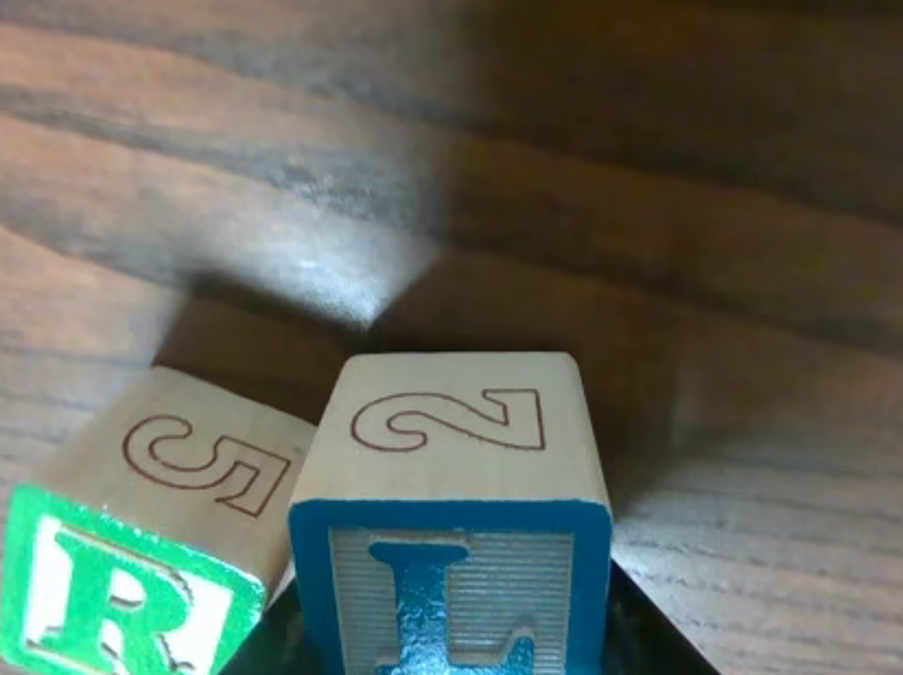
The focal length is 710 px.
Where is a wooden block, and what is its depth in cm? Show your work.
Pixel: (451, 525)
Endpoints: (291, 538), (608, 538)
Size in the image = 608 - 291 = 317 px
Actual size: about 3.1 cm
Distance from the camera = focal length * actual size / size in the image = 710 * 3.1 / 317 = 6.9 cm
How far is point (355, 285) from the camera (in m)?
0.09
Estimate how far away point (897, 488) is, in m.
0.09
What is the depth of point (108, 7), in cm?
8.3
